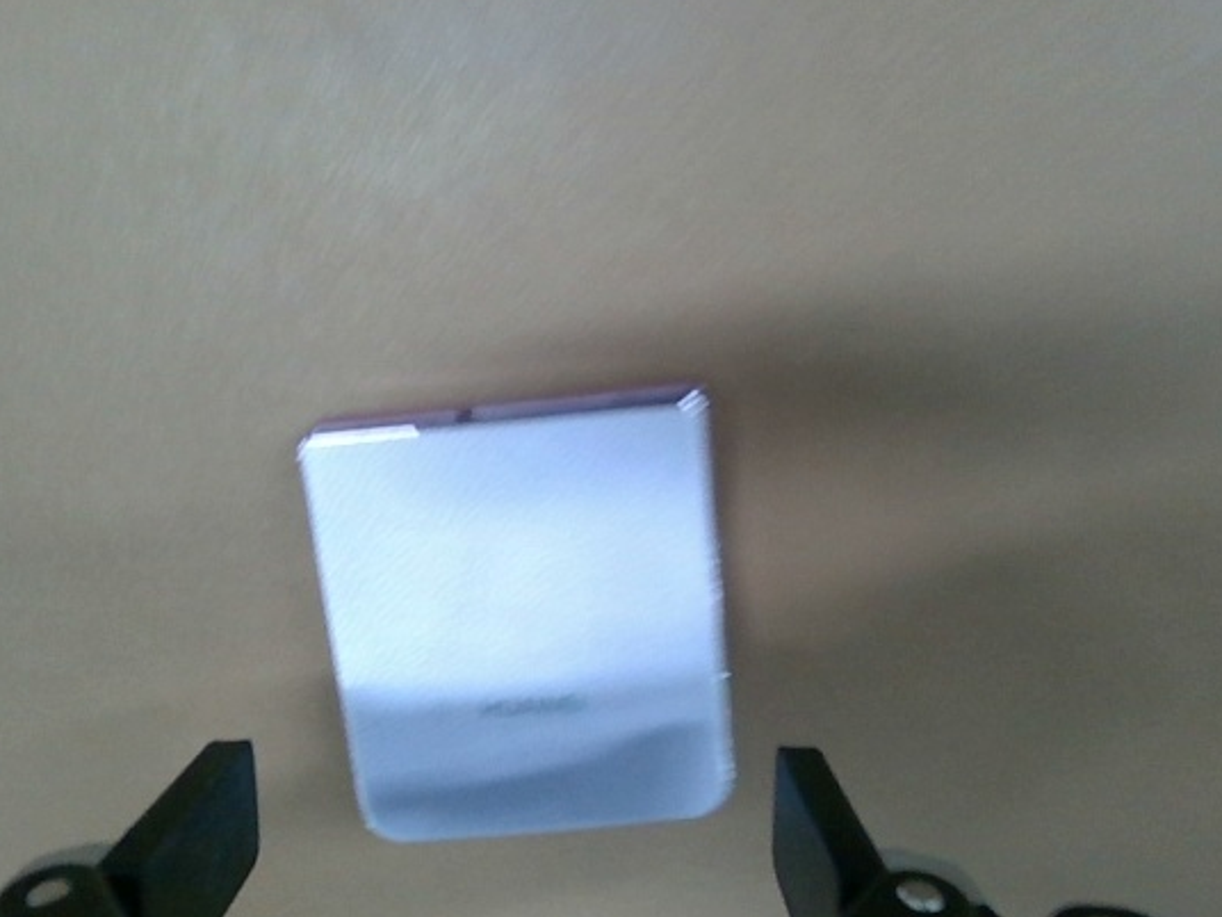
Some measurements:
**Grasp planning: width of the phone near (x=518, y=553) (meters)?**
About 0.075 m.

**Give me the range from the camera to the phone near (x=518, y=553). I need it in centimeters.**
The phone near (x=518, y=553) sits about 16.5 cm away.

